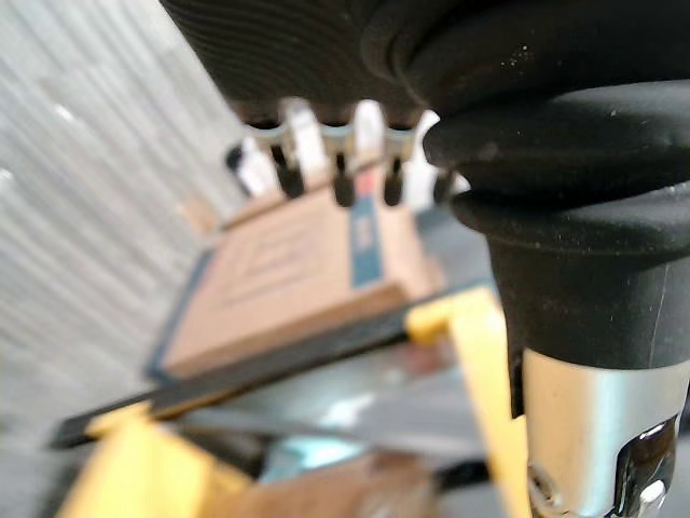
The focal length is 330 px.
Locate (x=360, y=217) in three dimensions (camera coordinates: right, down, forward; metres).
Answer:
(0.010, -0.119, 0.746)

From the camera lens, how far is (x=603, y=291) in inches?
2.77

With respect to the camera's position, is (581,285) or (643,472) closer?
(581,285)

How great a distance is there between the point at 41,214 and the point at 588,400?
855mm

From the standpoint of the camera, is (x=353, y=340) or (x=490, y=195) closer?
(x=490, y=195)

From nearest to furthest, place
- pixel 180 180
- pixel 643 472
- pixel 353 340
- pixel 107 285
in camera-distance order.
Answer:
pixel 643 472 → pixel 353 340 → pixel 107 285 → pixel 180 180

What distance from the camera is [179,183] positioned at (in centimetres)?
100.1

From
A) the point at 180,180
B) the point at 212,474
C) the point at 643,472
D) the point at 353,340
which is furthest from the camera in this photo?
the point at 180,180

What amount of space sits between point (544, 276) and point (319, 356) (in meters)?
0.36

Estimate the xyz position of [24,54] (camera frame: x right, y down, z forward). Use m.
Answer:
(-0.718, -0.464, 0.685)

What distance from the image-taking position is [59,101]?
73.3 cm

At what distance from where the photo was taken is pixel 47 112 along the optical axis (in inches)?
27.42

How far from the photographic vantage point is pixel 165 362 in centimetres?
66.4

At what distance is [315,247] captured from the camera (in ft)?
2.38

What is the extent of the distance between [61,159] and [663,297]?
962 mm

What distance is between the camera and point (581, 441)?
100 millimetres

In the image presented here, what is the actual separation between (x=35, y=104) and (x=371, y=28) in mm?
967

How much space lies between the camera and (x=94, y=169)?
755 millimetres

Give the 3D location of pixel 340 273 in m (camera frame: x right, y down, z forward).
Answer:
(-0.031, 0.008, 0.629)

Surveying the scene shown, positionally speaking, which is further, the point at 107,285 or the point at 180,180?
the point at 180,180

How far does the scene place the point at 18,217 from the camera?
0.58 meters

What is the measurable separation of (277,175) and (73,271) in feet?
2.30

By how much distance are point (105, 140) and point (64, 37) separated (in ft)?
0.91
